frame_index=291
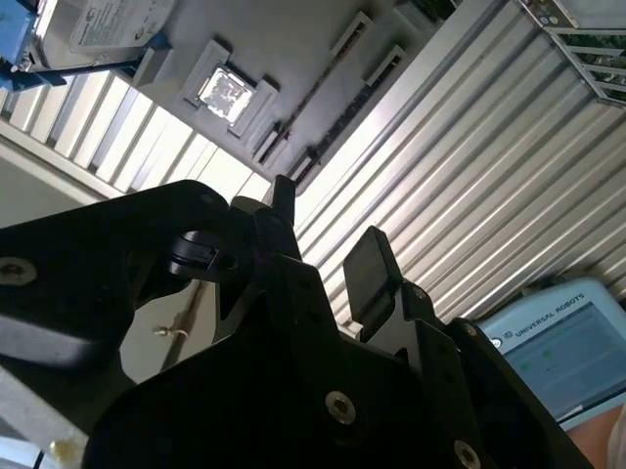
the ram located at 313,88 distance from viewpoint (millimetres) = 319
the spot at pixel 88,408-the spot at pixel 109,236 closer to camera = spot at pixel 88,408
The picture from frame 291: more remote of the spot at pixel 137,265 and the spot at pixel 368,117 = spot at pixel 368,117
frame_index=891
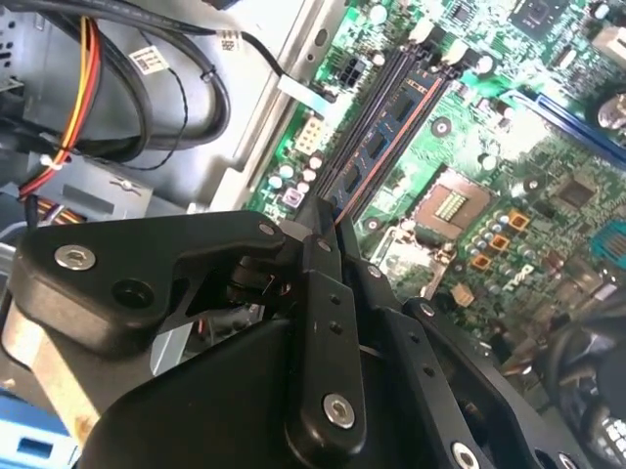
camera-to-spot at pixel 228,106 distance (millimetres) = 229
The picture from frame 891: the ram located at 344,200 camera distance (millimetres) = 155
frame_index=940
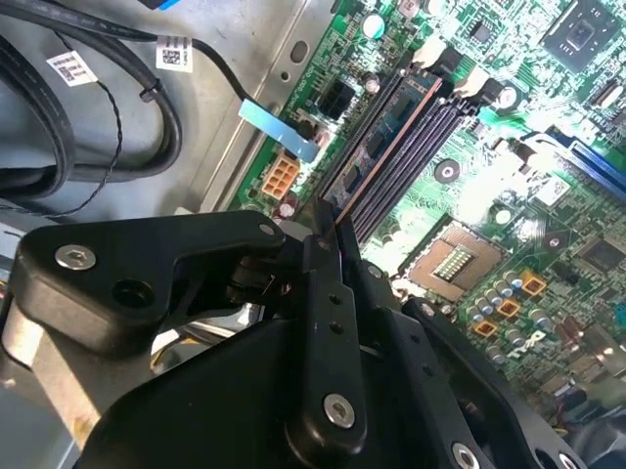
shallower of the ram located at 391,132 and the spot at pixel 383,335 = spot at pixel 383,335
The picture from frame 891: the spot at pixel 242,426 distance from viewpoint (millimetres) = 61
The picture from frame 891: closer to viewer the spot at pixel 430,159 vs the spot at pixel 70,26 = spot at pixel 70,26
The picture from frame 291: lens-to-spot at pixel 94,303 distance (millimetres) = 67
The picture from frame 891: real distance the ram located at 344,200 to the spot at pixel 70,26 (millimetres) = 152
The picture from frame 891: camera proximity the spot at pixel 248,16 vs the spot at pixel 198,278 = spot at pixel 198,278
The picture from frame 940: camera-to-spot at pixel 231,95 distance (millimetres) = 178
